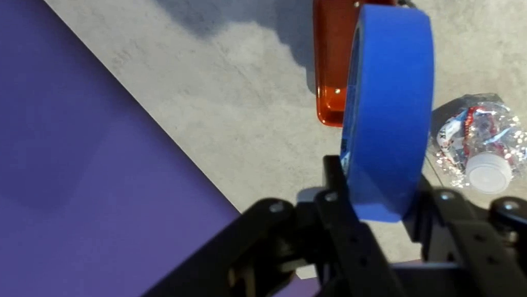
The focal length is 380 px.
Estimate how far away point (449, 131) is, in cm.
28.2
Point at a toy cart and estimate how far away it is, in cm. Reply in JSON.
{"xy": [339, 0], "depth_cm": 22.8}
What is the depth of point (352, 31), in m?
0.243
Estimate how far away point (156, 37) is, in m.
0.322
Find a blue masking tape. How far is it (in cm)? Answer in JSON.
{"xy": [387, 116], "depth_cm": 13.3}
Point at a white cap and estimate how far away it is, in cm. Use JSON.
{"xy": [487, 166], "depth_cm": 25.6}
